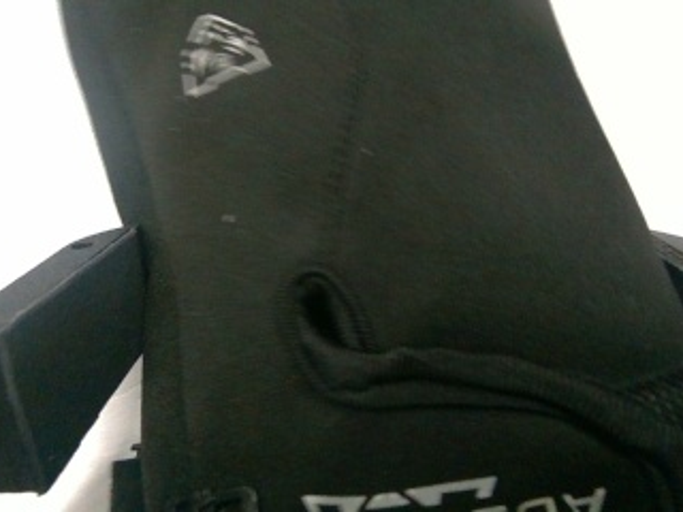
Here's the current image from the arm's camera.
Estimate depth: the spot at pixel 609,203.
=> About 8.6 centimetres.
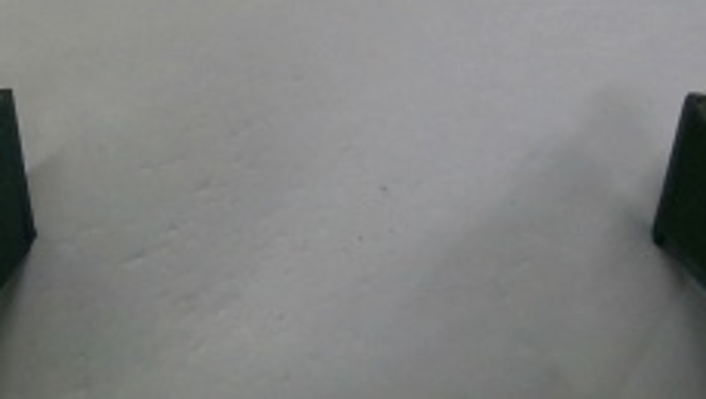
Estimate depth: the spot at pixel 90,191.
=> About 9.7 centimetres.
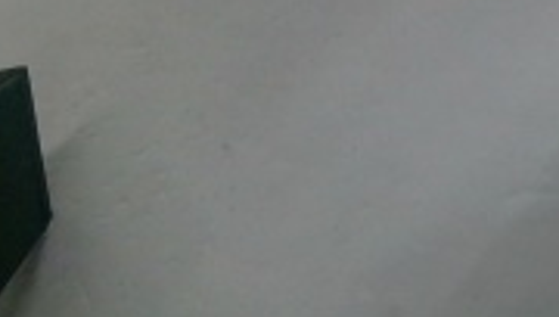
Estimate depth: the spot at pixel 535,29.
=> About 10.8 centimetres.
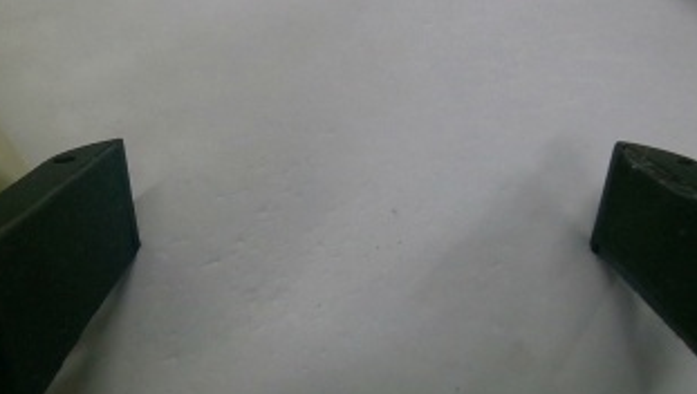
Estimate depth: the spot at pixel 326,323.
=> About 9.2 centimetres.
